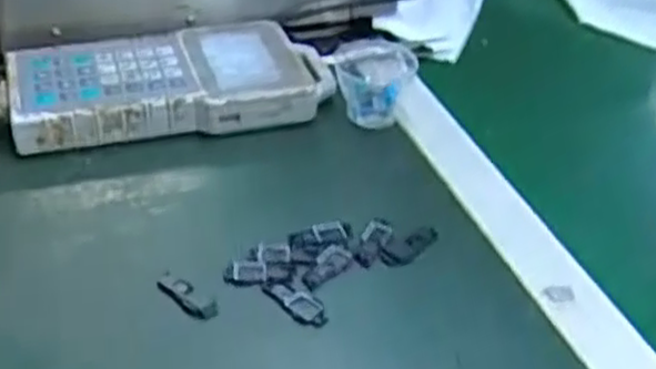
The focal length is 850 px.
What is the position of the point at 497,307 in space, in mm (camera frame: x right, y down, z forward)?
(92, 67, 463)

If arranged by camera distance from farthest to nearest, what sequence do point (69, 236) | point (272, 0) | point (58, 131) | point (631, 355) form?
point (272, 0) → point (58, 131) → point (69, 236) → point (631, 355)

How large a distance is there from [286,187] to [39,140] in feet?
0.53

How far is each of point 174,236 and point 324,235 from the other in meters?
0.09

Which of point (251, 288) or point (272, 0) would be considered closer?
point (251, 288)

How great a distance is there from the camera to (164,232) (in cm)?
49.1

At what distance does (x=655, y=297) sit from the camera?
1.793ft

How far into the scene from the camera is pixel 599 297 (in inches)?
18.82

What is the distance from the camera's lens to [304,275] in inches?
18.75

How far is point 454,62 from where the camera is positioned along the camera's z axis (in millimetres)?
689

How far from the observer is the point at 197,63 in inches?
23.64

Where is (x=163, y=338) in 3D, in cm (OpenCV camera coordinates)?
(-8.4, 7.9, 43.2)

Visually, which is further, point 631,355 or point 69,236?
point 69,236

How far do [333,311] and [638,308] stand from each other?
0.22 meters

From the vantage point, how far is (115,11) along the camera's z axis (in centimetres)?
67.1

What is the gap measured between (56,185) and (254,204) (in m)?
0.12

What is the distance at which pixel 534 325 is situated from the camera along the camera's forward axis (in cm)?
45.3

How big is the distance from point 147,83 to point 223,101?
0.06 metres

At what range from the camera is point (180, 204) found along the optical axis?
0.51 metres

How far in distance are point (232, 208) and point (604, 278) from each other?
24.9cm

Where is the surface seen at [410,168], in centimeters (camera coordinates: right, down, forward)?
(5.4, -1.0, 55.7)

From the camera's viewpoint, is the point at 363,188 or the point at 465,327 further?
the point at 363,188

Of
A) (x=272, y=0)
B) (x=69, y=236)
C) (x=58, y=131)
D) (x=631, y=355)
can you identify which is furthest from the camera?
(x=272, y=0)
